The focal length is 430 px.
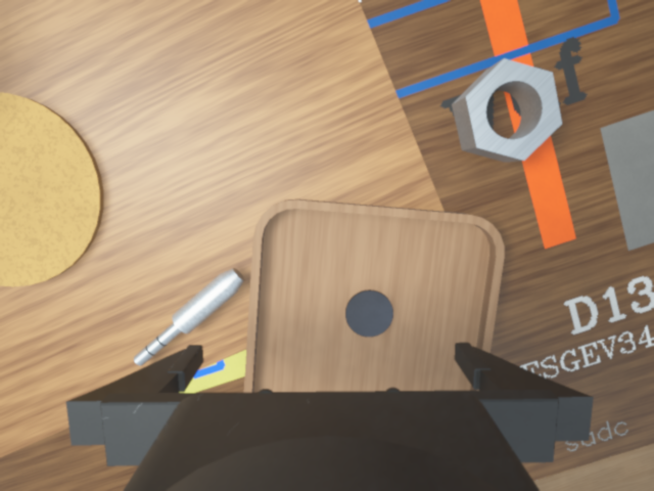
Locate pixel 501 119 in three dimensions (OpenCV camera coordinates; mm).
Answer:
(84, -61, 209)

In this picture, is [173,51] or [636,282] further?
[636,282]

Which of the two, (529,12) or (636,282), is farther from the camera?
(636,282)

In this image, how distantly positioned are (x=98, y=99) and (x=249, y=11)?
8.2cm

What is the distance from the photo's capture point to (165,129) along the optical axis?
0.206 meters

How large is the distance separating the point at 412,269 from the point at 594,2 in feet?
0.492

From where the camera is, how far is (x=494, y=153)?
0.196 metres

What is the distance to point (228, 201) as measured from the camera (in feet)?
0.694

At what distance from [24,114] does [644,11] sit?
29.2 cm

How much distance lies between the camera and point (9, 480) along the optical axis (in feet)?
0.763

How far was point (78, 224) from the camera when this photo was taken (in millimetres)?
208

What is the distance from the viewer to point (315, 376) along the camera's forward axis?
223 mm

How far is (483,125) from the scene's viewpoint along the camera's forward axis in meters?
0.190

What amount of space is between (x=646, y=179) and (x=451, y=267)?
106mm

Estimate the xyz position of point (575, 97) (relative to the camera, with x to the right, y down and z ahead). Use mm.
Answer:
(119, -71, 208)

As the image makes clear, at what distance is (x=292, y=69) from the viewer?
0.203m
